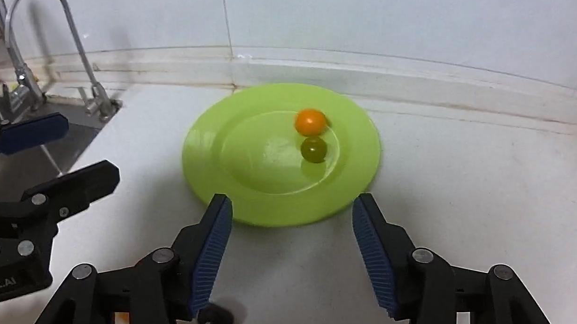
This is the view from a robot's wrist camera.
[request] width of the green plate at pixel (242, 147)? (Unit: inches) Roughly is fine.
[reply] 8in
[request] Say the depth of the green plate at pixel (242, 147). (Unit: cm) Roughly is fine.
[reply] 33cm
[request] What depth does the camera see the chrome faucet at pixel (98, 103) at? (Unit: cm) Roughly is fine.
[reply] 40cm
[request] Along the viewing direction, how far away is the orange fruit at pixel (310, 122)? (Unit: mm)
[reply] 322mm
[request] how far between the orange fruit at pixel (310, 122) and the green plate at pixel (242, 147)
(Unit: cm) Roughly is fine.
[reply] 8cm
